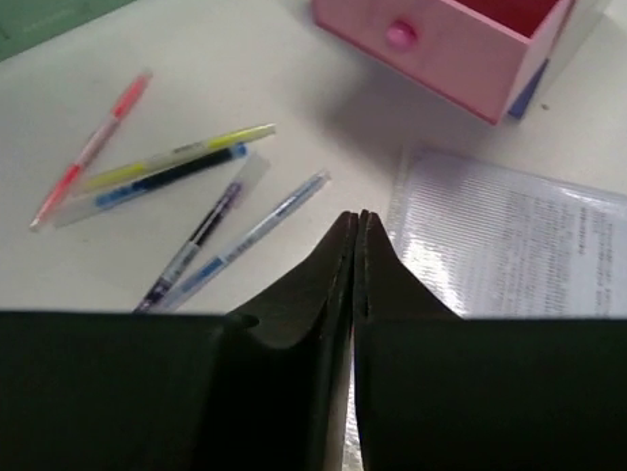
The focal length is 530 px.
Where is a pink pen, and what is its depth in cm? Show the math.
Pixel: (132, 94)
Edges: (32, 229), (148, 72)
Size in the image = √((148 − 32)² + (229 − 72)²) = 195 px
True size ≈ 15.1 cm
Depth = focal length × true size ÷ size in the image = 530 × 15.1 ÷ 195 = 41.0 cm
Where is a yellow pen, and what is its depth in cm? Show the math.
Pixel: (132, 171)
Edges: (77, 189), (274, 125)
Size in the image = √((274 − 77)² + (189 − 125)²) = 207 px
True size ≈ 15.2 cm
Depth = focal length × true size ÷ size in the image = 530 × 15.2 ÷ 207 = 38.9 cm
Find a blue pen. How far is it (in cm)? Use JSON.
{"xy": [297, 198], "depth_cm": 39.1}
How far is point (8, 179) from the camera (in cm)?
39.0
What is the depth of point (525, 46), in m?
0.273
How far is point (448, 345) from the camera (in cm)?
3.3
